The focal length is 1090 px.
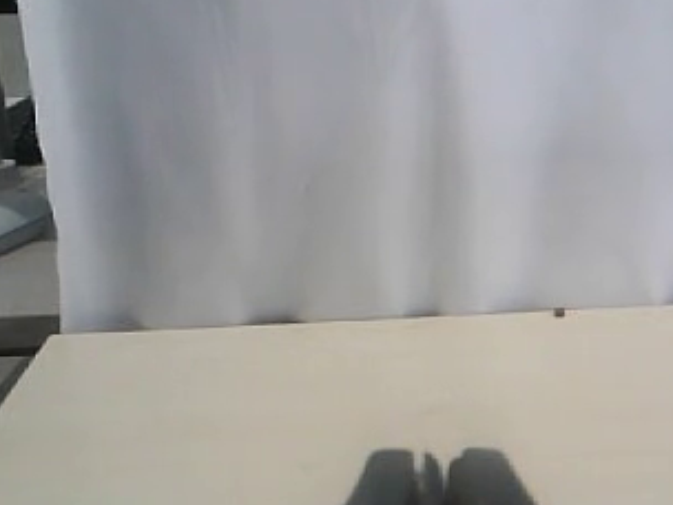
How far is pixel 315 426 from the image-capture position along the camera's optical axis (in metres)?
0.569

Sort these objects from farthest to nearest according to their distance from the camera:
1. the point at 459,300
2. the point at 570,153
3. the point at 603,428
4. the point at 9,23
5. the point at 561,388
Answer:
the point at 9,23 > the point at 459,300 > the point at 570,153 > the point at 561,388 > the point at 603,428

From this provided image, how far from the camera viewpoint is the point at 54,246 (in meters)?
0.856

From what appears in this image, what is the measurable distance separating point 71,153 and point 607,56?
1.026ft

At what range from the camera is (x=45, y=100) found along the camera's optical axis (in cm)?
64.3

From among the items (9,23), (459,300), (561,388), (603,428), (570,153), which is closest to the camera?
(603,428)

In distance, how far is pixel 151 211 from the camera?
66.6cm

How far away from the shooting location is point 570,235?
654mm

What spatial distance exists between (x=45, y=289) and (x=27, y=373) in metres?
0.137

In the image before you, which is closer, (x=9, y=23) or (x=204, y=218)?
(x=204, y=218)

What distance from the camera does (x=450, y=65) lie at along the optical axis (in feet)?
2.020

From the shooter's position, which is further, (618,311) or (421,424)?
(618,311)

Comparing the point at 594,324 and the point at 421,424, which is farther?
the point at 594,324

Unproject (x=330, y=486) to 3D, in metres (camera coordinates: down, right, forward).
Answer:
(0.110, -0.003, 0.515)

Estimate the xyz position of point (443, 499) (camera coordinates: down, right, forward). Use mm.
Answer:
(23, 10, 102)

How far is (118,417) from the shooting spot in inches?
23.48

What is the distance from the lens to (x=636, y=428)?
538 millimetres

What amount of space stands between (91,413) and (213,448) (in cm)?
8.3

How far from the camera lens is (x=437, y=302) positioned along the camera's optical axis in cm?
67.8

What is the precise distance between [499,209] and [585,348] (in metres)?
0.098

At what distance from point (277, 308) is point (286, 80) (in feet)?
0.476

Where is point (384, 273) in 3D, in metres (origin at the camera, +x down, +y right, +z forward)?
(0.013, 0.029, 0.672)

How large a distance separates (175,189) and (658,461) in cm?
32.1
